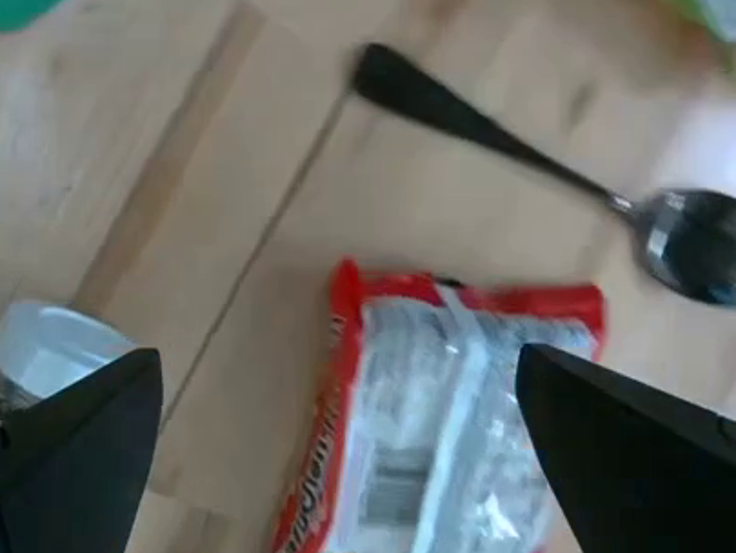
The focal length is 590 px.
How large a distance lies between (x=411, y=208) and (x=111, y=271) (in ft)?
0.34

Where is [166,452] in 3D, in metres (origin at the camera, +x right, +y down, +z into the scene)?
(-0.068, 0.059, 0.193)

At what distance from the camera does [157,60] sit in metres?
0.17

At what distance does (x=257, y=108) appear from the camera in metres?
0.19

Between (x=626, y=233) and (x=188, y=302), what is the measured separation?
17.8 centimetres

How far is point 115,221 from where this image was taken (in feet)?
0.57

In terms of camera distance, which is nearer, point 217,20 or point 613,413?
point 613,413

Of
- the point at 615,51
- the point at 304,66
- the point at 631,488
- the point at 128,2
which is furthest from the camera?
the point at 615,51

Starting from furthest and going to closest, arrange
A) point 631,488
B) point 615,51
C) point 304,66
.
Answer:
point 615,51 > point 304,66 > point 631,488

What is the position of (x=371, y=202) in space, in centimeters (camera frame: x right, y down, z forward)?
(0.1, -2.6, 20.8)

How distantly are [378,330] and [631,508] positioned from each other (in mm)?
103

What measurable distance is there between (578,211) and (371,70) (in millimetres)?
103

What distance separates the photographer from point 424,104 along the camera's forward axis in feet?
0.68

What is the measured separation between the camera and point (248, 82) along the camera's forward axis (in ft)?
0.60

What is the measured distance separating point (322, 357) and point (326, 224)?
0.154 ft

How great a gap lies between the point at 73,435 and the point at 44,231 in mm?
119

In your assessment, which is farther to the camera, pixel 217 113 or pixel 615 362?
pixel 615 362

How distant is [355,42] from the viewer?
196 mm

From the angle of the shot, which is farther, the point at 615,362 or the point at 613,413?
the point at 615,362

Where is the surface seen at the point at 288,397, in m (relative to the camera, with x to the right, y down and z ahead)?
(-0.029, 0.043, 0.208)

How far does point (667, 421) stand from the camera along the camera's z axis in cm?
8.3

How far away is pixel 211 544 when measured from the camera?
8.09 inches

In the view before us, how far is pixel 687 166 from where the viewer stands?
263 mm
